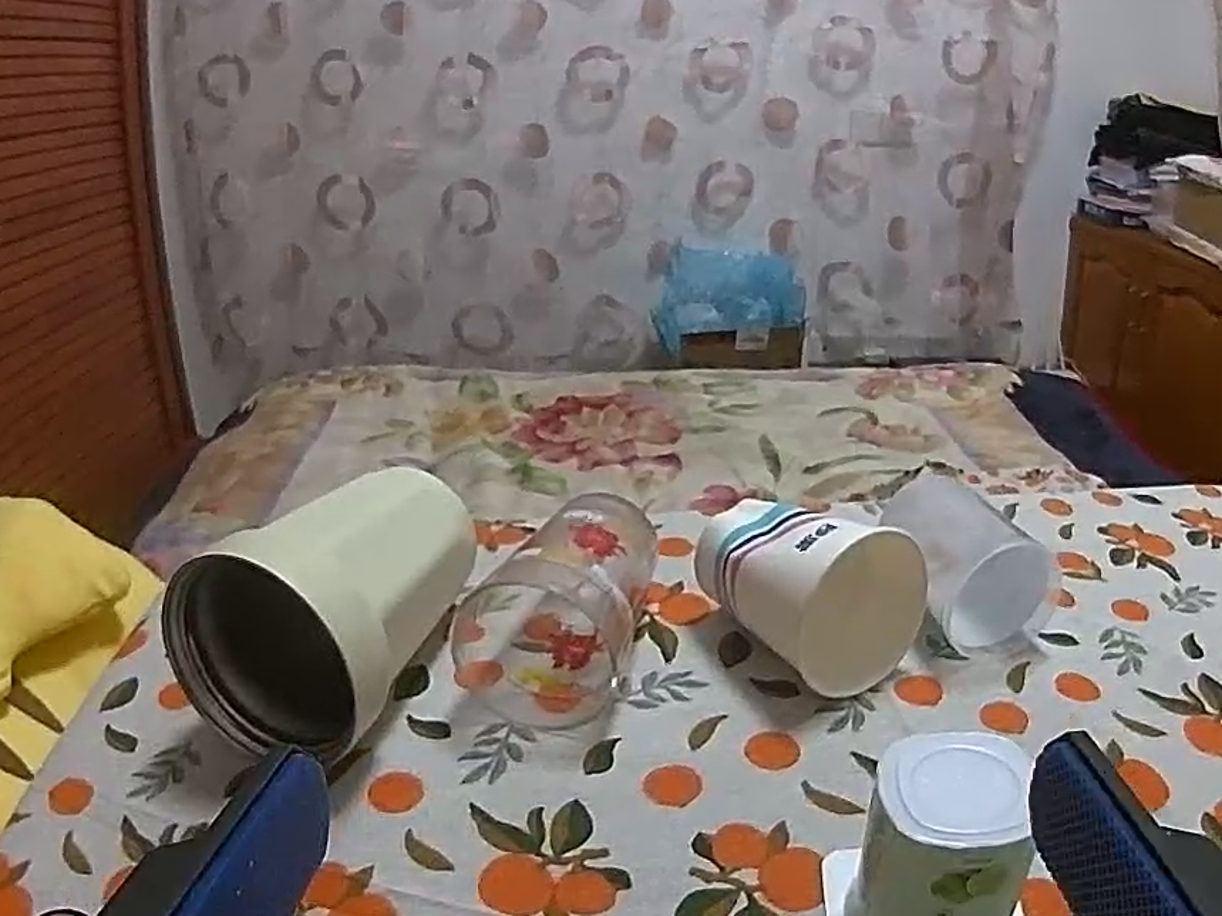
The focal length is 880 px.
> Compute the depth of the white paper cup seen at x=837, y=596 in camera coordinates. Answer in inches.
12.9 in
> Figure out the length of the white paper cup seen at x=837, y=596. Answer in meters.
0.097 m
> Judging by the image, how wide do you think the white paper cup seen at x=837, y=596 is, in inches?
2.4 in
